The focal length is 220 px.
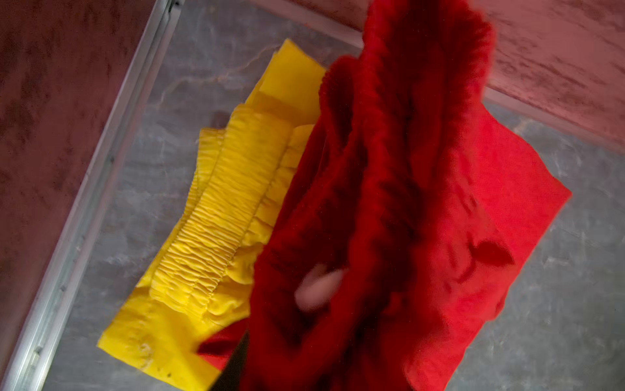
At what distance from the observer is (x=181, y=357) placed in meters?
0.18

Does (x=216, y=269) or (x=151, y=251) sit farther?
(x=151, y=251)

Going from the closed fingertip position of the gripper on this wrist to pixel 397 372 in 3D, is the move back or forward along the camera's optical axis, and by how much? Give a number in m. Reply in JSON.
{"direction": "back", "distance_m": 0.038}

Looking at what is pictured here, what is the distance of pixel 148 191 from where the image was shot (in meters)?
0.21

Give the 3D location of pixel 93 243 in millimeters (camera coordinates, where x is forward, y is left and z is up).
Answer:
(203, 201, -43)

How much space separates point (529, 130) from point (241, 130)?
363 mm

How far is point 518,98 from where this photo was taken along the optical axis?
0.972ft

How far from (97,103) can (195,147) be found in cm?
12.6

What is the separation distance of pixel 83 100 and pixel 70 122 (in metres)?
0.02

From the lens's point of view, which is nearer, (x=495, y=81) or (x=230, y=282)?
(x=230, y=282)

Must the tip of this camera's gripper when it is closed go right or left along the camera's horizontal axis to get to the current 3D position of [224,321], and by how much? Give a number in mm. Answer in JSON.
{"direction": "left", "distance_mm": 67}

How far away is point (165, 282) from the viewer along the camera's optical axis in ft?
0.57

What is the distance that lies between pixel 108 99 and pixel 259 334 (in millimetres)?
315

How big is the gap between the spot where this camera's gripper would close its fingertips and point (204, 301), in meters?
0.12

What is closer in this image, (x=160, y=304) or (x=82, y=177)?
(x=160, y=304)

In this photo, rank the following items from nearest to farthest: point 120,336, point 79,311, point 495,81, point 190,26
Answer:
point 120,336, point 79,311, point 190,26, point 495,81

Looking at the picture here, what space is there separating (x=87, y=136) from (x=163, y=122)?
0.09 meters

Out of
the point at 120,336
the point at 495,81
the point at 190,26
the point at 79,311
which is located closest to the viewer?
the point at 120,336

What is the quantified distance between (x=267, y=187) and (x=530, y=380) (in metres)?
0.37

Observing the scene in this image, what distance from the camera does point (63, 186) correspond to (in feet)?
0.75

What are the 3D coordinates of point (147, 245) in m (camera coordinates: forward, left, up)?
(0.210, 0.155, -0.046)

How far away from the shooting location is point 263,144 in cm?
18.1

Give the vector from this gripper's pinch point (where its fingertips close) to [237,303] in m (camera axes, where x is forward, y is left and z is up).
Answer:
(0.079, 0.057, -0.029)

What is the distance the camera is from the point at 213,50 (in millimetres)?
235

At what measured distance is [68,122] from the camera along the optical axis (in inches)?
8.44

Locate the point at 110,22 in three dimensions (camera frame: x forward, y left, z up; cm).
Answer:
(22.8, 20.9, 16.7)

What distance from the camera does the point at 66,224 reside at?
0.24 m
